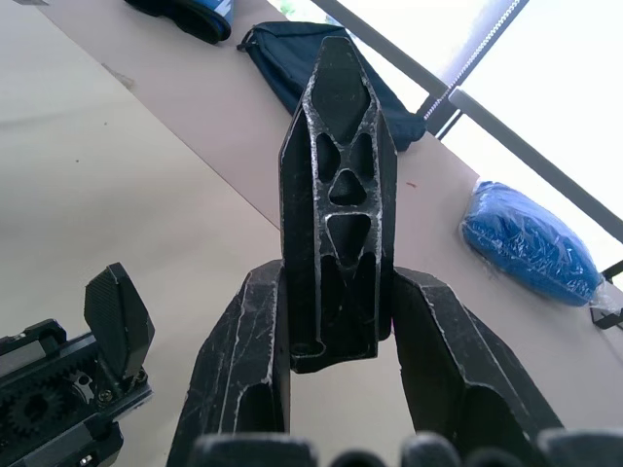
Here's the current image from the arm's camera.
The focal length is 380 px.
Let me know the depth of the spot at (421, 314). Use cm. No need to be exact. Leave out the unit. -> 7
what is distance of the spot at (387, 322) to the camera
Use cm. No need to be exact. Leave out the unit. -> 9
Where along the depth axis is the spot at (544, 224), counting from the camera in cm? No need to be exact. Leave out the unit. -> 46
Based on this photo, what's the distance between the spot at (324, 302) and the spot at (544, 224) in cm? No need to be exact. Leave out the unit. -> 47
Find the depth of the spot at (84, 146). Use cm. No need to be exact. Leave out the unit. -> 30
how far away is the spot at (84, 146) from the spot at (387, 322)
Use cm. No need to be exact. Leave out the unit. -> 30
From the spot at (297, 308), how far is the spot at (421, 314) in cm? No need to be exact. Leave out the unit. -> 3
